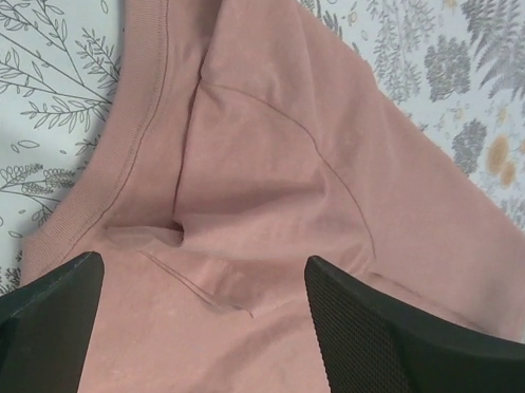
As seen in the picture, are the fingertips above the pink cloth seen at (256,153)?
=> no
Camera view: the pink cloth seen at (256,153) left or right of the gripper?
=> right
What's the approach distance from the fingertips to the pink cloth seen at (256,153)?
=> 116 mm
